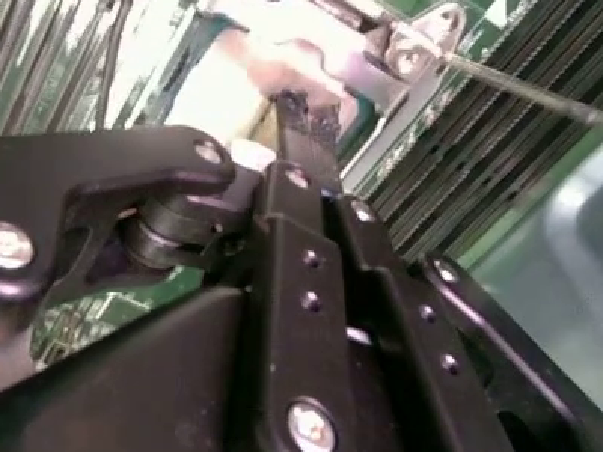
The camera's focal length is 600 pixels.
Q1. Now determine: the point at [499, 95] or the point at [507, 415], which is farther from the camera?
1: the point at [499, 95]
2: the point at [507, 415]
A1. 1: the point at [499, 95]

Q2. Now determine: the point at [523, 412] or the point at [124, 59], which is farther from the camera?
1: the point at [124, 59]
2: the point at [523, 412]
A2. 1: the point at [124, 59]

Q3. Now determine: the point at [463, 412] or the point at [290, 177], which is farther from the camera?
1: the point at [463, 412]
2: the point at [290, 177]
A3. 2: the point at [290, 177]

Q4. How much distance separates the camera from the point at [77, 152]?
1: 89mm
2: 54mm
3: 147mm
A4. 1: 89mm

Q5. Give the 3D distance separating the point at [507, 415] and the point at [463, 412].
1: 32mm
2: 14mm
3: 21mm
A5. 1: 32mm

